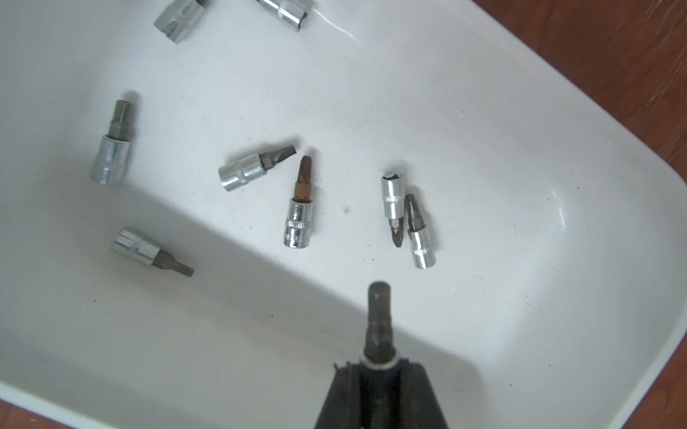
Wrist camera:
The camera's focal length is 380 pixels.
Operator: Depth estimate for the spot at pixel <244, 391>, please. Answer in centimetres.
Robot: I'd estimate 17.4 cm.
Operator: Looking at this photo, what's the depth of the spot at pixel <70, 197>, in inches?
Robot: About 6.7 in from the camera.
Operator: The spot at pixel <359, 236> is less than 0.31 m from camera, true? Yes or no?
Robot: Yes
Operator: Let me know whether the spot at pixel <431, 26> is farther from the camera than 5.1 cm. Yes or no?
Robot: Yes
